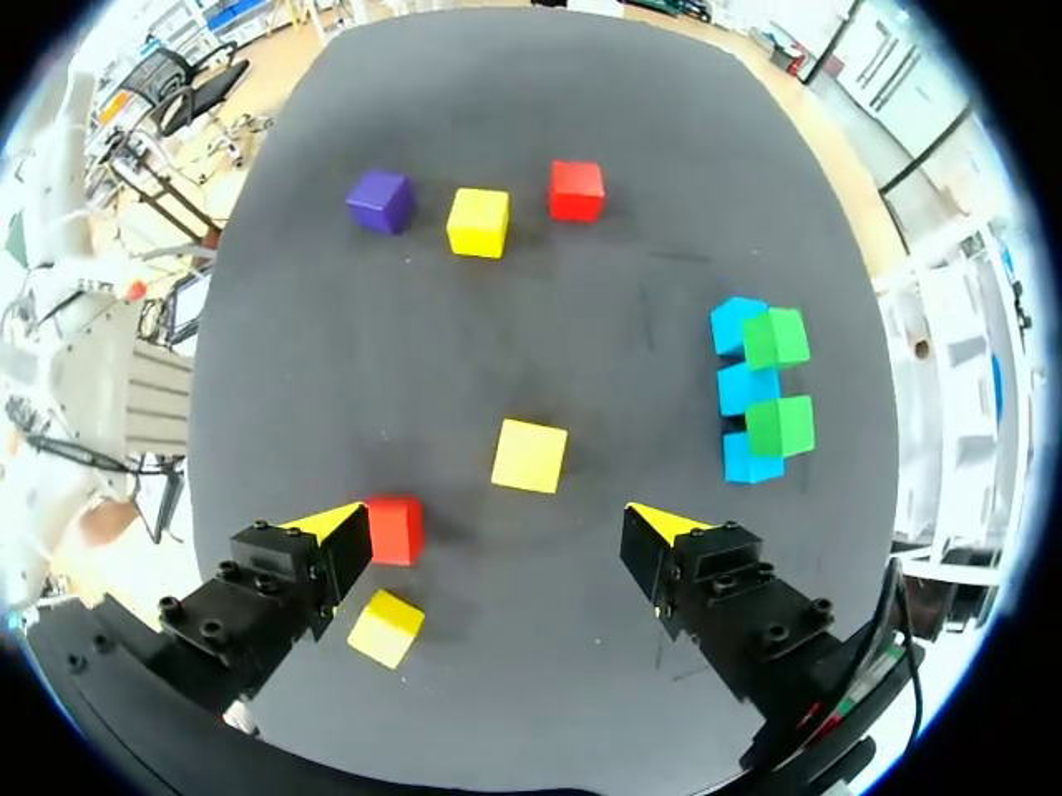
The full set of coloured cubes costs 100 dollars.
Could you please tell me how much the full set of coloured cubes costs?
The full set of coloured cubes costs 100 dollars.
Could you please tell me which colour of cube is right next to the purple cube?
The yellow one
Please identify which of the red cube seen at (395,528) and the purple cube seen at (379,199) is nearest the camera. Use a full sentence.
The red cube seen at (395,528) and the purple cube seen at (379,199) differ in depth, and the closer of them is the red cube.
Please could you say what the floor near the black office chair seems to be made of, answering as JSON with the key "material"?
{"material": "wood or wood-effect flooring"}
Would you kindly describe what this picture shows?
A wide-angle view looks down past a black gripper with two open fingers at a dark grey tabletop scattered with colourful cubes, with a cluttered room around it.
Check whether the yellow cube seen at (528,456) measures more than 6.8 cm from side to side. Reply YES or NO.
NO
